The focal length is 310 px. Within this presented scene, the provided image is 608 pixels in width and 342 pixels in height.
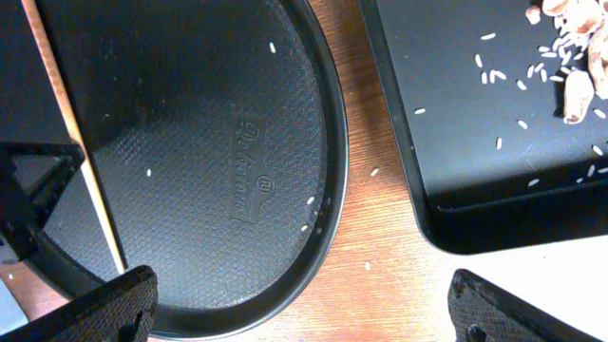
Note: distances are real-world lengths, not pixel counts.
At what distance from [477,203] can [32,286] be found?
46.3 cm

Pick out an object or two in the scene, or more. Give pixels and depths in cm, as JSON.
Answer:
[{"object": "shallow black bin tray", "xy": [446, 218], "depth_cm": 20.2}]

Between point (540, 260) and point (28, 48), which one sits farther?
point (28, 48)

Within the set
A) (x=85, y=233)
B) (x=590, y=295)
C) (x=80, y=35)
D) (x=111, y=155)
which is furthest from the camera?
(x=85, y=233)

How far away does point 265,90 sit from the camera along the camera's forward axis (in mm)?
212

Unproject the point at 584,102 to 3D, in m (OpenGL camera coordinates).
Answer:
(0.155, 0.037, -0.168)

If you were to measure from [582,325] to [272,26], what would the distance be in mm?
289

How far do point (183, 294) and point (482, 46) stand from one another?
12.06 inches

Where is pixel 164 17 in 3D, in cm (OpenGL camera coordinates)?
(-9.6, 10.7, -21.4)

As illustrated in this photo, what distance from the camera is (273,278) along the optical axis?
255 mm

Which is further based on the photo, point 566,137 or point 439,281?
point 439,281

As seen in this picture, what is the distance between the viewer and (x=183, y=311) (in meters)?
0.294

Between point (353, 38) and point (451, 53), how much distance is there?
0.058 m

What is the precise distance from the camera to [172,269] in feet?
0.929

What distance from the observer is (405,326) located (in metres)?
0.244

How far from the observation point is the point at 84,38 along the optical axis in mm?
235

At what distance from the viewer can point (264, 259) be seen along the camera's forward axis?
0.829 feet

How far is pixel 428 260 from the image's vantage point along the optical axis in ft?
0.728
